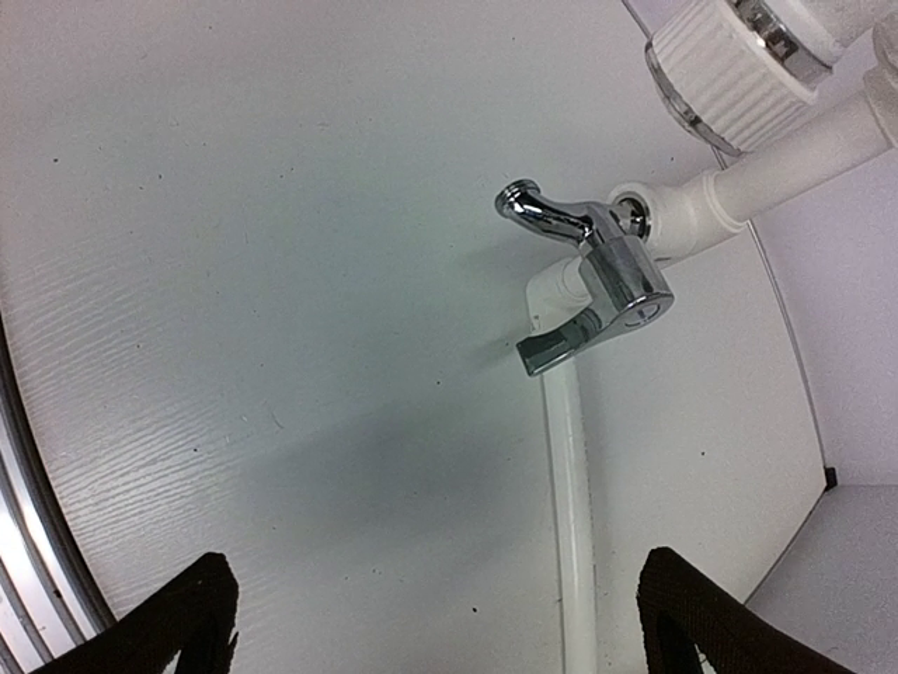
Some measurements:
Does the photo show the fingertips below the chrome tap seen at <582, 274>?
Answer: yes
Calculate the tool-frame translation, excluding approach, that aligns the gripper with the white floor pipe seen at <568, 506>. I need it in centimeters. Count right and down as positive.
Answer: (8.7, 15.2)
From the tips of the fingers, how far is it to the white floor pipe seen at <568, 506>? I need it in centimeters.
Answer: 24.0
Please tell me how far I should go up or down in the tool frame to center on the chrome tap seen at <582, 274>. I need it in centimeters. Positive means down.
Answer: -2.8
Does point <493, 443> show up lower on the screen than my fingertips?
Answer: no
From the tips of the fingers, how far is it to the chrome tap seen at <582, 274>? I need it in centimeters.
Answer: 13.1
